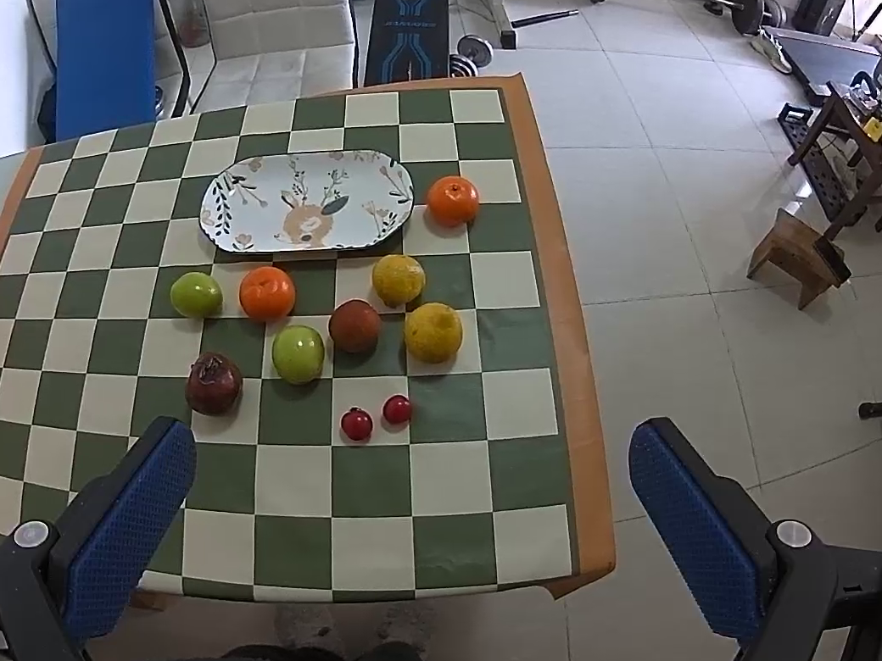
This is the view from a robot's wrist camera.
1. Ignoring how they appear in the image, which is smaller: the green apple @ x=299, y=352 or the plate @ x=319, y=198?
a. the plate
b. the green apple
b. the green apple
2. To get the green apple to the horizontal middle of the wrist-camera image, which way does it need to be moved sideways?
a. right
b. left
a. right
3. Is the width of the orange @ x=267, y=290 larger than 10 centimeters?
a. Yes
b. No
b. No
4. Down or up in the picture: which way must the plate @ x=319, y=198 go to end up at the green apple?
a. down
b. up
a. down
